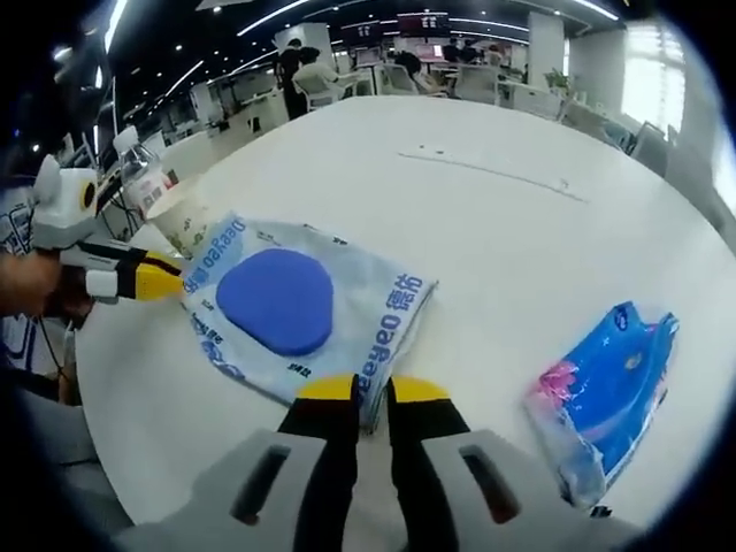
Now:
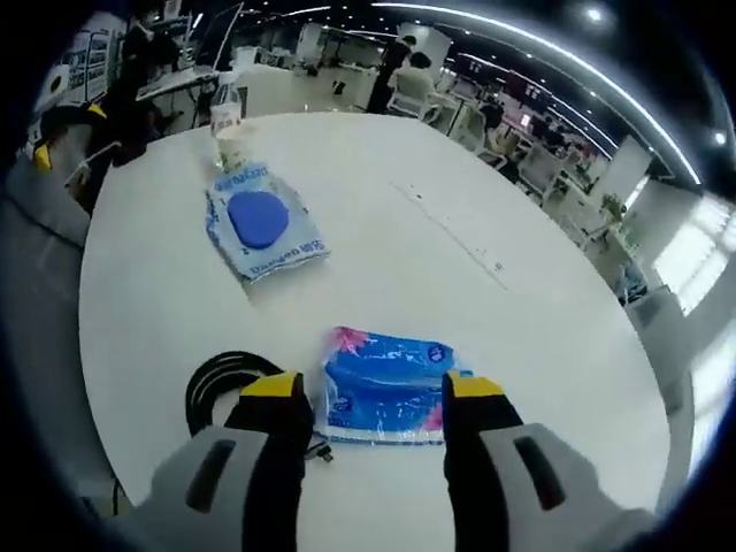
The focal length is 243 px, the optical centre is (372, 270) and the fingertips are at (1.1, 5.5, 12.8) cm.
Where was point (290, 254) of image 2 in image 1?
[386, 333]
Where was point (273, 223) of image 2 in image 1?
[310, 292]
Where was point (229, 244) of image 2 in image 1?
[263, 371]
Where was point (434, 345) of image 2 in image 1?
[616, 311]
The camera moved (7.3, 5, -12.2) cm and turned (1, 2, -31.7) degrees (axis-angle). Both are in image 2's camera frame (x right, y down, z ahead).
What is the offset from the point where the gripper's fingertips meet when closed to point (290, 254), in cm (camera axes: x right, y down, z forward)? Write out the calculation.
Same point in image 1: (386, 333)
Lens distortion: small
With the camera's turn undone = (386, 333) rotated by (-1, -2, 31.7) degrees = (341, 333)
Parallax in y = 333 − 254 = 79 px
Pixels from centre = 333 − 270 = 63 px
Depth = (focal length × move down − pixels from centre × move ahead) / parallax = (243 × 5 − 63 × (-12.2)) / 79 = (1215 − (-768.6)) / 79 = 1983.6 / 79 = 25.1 cm
Right of the camera ≈ -8.8 cm
Down from the camera ≈ -1.7 cm
From the fingertips = (right, down, depth) − fingertips = (-8.8, -1.7, 25.1) − (1.1, 5.5, 12.8) = (-9.9, -7.2, 12.3) cm
Between the fingers? no
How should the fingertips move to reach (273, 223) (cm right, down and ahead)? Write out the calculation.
Same point in image 1: (310, 292)
Lens distortion: too large to triangulate
Estimated depth ≈ 28.2 cm
Right of the camera ≈ -12.4 cm
Down from the camera ≈ -5.9 cm
From the fingertips = (right, down, depth) − fingertips = (-12.4, -5.9, 28.2) − (1.1, 5.5, 12.8) = (-13.5, -11.4, 15.4) cm
Between the fingers? no
